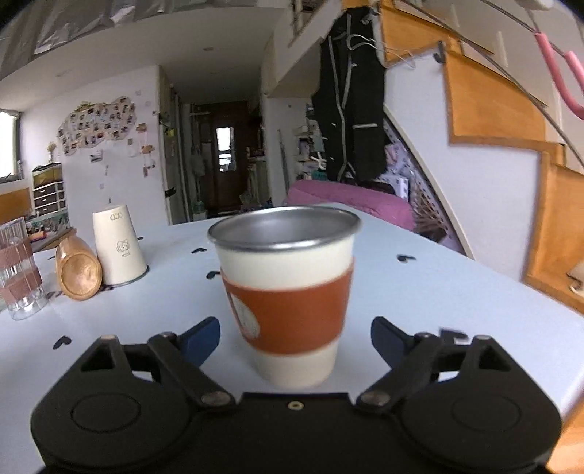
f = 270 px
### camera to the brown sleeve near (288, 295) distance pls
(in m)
0.119 meters

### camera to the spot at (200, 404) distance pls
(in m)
0.052 meters

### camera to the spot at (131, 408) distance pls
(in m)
0.045 meters

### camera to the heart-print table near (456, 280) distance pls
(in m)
0.266 meters

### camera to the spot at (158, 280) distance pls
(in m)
0.321 meters

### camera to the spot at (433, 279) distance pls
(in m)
0.277 meters

